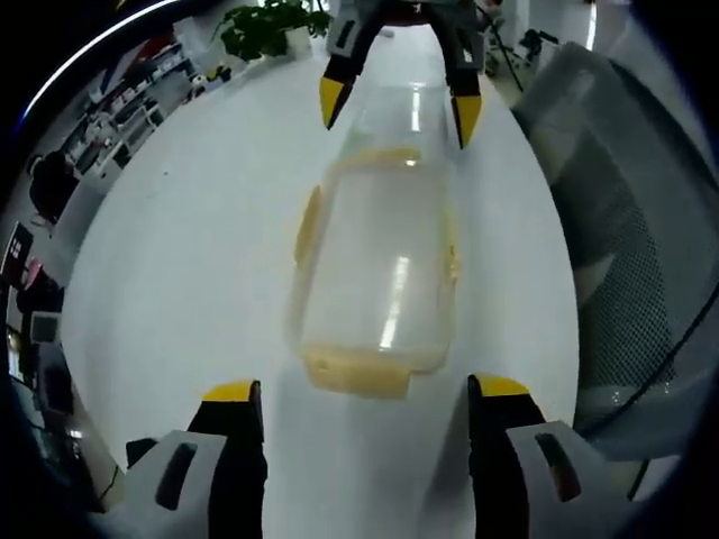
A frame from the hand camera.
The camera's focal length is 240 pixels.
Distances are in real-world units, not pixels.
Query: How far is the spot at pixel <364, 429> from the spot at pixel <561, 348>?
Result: 15 centimeters or so.
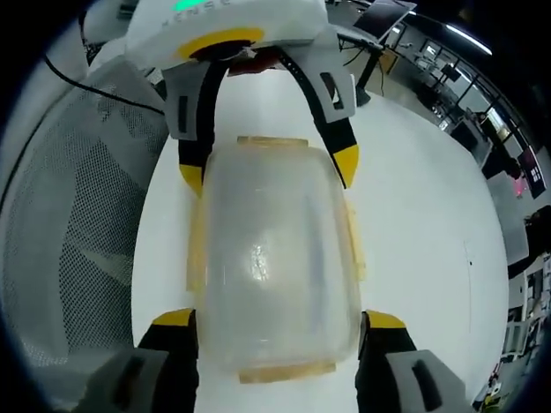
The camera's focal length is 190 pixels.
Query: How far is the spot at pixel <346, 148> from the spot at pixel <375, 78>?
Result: 312 centimeters or so.
